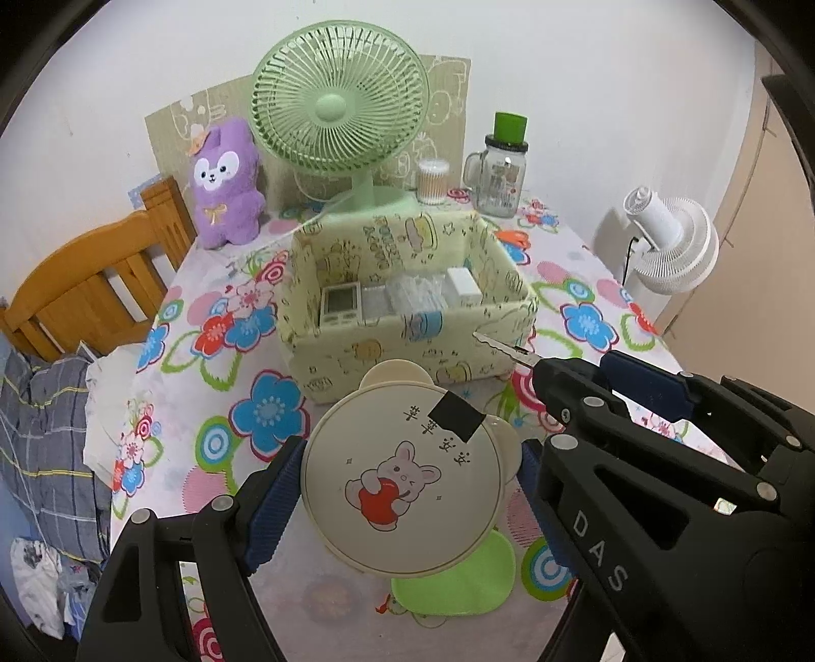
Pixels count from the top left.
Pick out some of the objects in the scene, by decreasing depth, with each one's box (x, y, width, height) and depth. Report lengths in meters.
1. cotton swab container: [417, 158, 33, 47], 0.496 m
2. glass mason jar mug: [463, 134, 65, 83], 0.439 m
3. purple plush toy: [191, 118, 74, 131], 0.400 m
4. green plastic lid: [493, 112, 34, 32], 0.372 m

